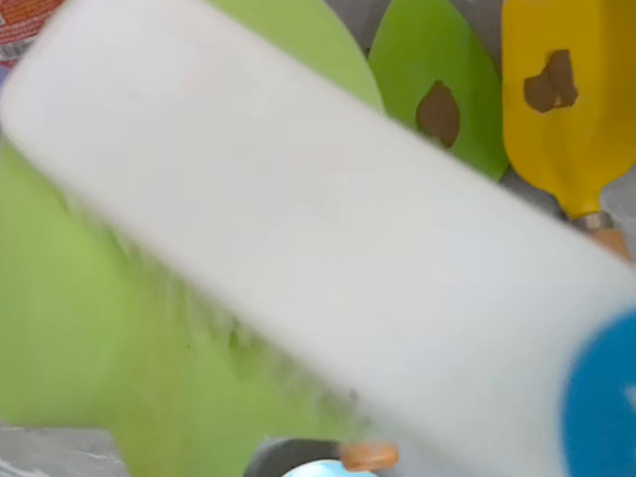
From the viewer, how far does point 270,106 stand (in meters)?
0.084

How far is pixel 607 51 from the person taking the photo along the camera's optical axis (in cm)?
32.0

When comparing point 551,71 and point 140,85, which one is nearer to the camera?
point 140,85

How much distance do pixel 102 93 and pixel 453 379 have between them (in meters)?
0.059

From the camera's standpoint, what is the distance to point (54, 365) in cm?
8.7

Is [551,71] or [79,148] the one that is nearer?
[79,148]

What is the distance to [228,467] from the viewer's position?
0.290ft

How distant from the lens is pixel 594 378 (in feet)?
0.251

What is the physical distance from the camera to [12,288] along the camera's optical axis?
0.088 meters

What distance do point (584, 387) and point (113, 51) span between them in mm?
73

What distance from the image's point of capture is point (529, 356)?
0.077 m

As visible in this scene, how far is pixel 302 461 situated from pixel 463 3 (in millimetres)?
229

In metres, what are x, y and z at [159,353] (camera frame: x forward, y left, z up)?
(0.092, 0.026, -0.018)

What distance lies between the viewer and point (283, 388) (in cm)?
9.6

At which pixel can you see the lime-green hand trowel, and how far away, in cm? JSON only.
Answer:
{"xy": [64, 325], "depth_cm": 8.9}

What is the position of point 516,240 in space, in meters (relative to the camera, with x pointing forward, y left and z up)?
(0.083, -0.024, -0.001)

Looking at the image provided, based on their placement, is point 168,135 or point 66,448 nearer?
point 168,135
